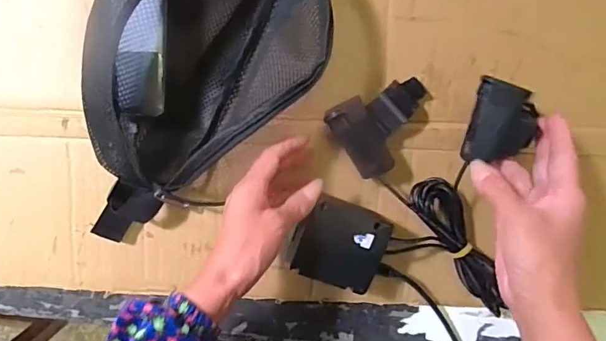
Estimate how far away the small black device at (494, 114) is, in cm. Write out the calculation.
Endpoints: (490, 75), (490, 163)
True span ≈ 7.3 cm
Span in the image = 163 − 75 = 88 px
Focal length ≈ 460 px
Distance = focal length × true span ÷ span in the image = 460 × 7.3 ÷ 88 = 38.2 cm
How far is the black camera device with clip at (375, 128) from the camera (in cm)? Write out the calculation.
Endpoints: (331, 136), (427, 92)
True span ≈ 9.8 cm
Span in the image = √((427 − 331)² + (136 − 92)²) = 106 px
Distance = focal length × true span ÷ span in the image = 460 × 9.8 ÷ 106 = 42.5 cm
